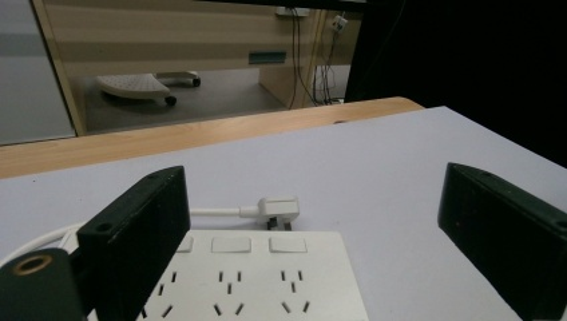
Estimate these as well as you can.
what depth is the white power strip at (250, 284) at
Tell me briefly.

Approximately 200 millimetres.

Can you tell how far the table at (401, 166) is from the camera? Tell me briefly.

396 millimetres, roughly.

Out of the point at (490, 137) and the point at (475, 274), which is closer in? Tell me briefly.

the point at (475, 274)

Range to the point at (377, 228)? Tell me briefly.

About 295 millimetres.

What's the range from the camera to the point at (76, 72)? Tell me briefly.

1153 millimetres, roughly.

How far is it from the white power strip at (250, 284) over to the point at (266, 125)? Tell me briefly.

Somewhere around 313 millimetres.

With the point at (248, 257) as zero, what's the depth of the point at (36, 177)? Answer in a sentence.

It's 69 millimetres deeper.

Need depth of the point at (266, 125) from the camera. Answer in a sentence.

It's 478 millimetres away.

